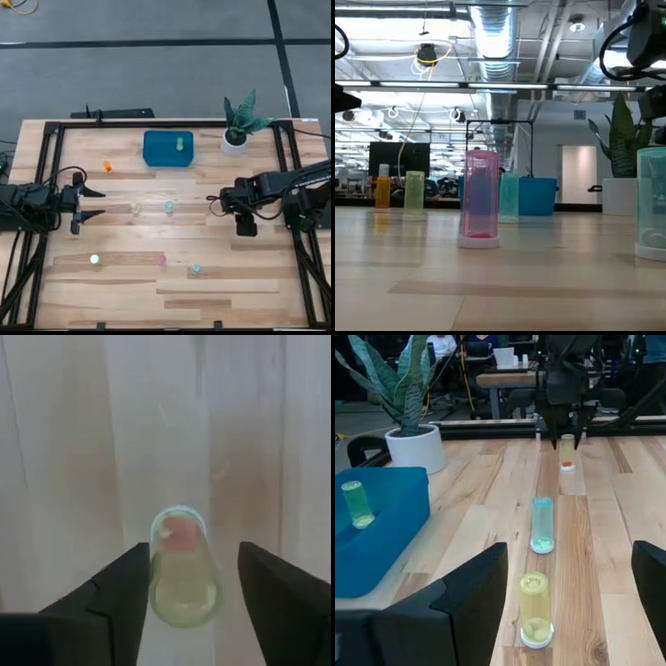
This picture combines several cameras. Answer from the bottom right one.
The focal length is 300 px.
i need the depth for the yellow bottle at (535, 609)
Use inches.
8.8
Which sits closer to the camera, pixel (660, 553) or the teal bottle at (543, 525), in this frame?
pixel (660, 553)
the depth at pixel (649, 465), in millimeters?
532
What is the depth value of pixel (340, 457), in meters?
3.888
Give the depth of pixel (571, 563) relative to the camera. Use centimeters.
32.4
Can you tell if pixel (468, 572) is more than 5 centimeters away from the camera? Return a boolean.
true
